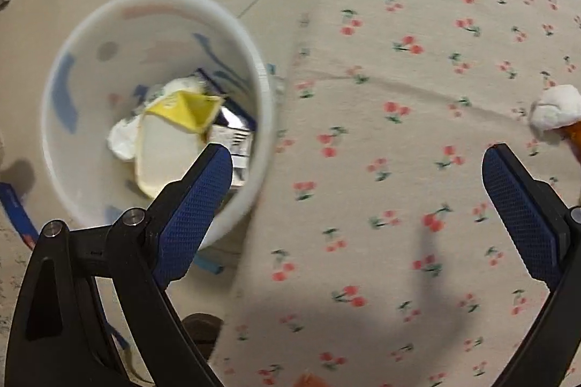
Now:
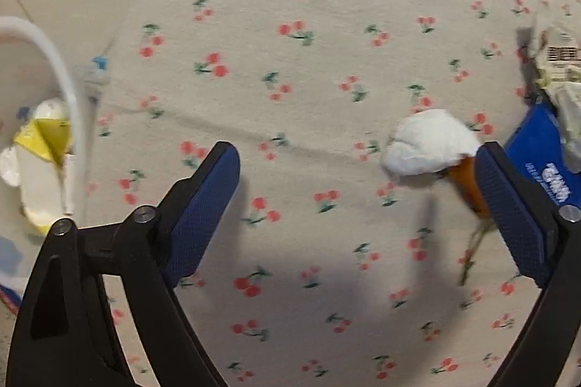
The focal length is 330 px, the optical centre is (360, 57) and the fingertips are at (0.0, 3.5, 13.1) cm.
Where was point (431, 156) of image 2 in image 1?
[569, 112]
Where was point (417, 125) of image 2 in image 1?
[556, 92]
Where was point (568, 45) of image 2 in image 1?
out of view
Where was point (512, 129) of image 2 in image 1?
out of view
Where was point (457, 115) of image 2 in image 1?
[578, 89]
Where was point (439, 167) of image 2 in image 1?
[573, 121]
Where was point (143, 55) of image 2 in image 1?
[344, 33]
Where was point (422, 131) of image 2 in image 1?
[561, 96]
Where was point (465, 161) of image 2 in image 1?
out of view
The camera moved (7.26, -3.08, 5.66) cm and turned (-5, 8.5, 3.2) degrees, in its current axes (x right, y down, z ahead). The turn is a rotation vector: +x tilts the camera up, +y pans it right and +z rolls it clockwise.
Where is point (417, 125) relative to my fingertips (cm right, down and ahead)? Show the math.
In image 1: (556, 92)
Lens distortion: too large to triangulate
Depth ≈ 15.2 cm
Right of the camera = (x - centre x) · depth / focal length = (417 - 360) · 15.2 / 330 = 2.6 cm
Down from the camera = (y - centre y) · depth / focal length = (125 - 57) · 15.2 / 330 = 3.1 cm
Offset = (right, down, depth) - fingertips = (2.6, 3.1, 15.2) - (0.0, 3.5, 13.1) = (2.6, -0.4, 2.1) cm
Between the fingers? no
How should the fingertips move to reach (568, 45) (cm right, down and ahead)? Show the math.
In image 1: out of view, so can't triangulate
Depth ≈ 20.5 cm
Right of the camera ≈ 15.1 cm
Down from the camera ≈ -0.9 cm
Offset = (right, down, depth) - fingertips = (15.1, -0.9, 20.5) - (0.0, 3.5, 13.1) = (15.1, -4.4, 7.4) cm
Between the fingers? no
